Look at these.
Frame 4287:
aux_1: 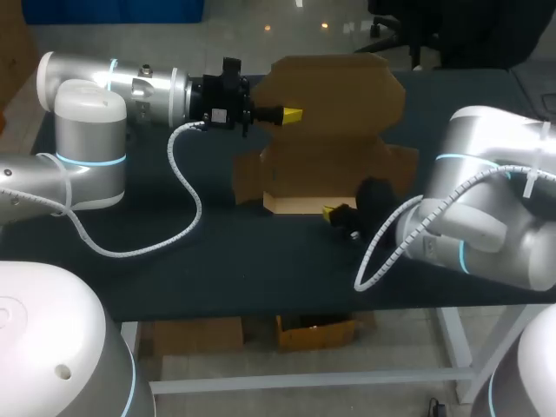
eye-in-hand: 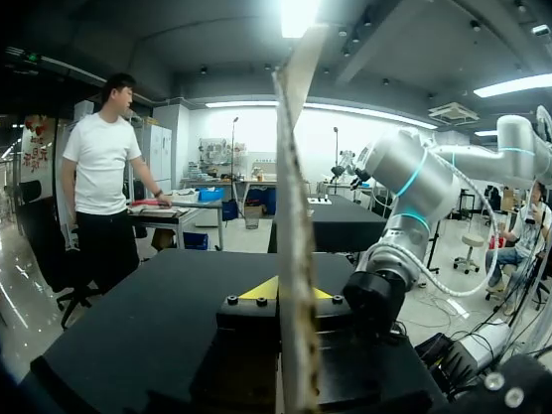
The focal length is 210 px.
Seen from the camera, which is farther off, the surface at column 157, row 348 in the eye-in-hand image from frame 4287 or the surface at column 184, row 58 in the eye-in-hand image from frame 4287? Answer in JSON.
{"result": "surface at column 184, row 58 in the eye-in-hand image from frame 4287"}
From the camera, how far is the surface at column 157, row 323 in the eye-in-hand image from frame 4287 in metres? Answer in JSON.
{"result_m": 0.34}
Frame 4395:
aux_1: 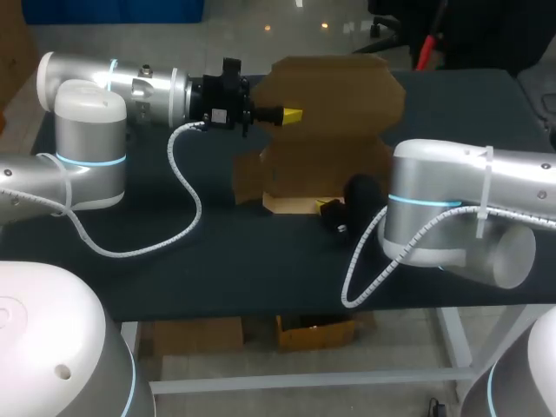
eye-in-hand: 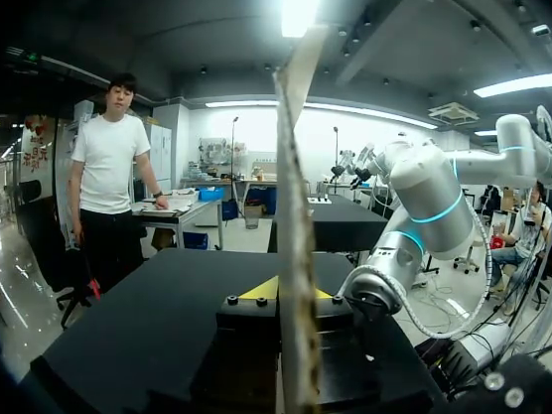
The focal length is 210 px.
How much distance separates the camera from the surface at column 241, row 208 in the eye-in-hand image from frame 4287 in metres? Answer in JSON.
{"result_m": 4.30}
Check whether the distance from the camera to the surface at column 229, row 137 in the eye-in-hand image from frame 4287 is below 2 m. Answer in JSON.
{"result": false}
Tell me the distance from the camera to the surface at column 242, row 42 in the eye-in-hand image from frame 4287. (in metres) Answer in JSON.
{"result_m": 2.78}
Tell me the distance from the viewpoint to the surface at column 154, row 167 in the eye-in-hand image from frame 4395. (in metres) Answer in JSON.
{"result_m": 3.32}
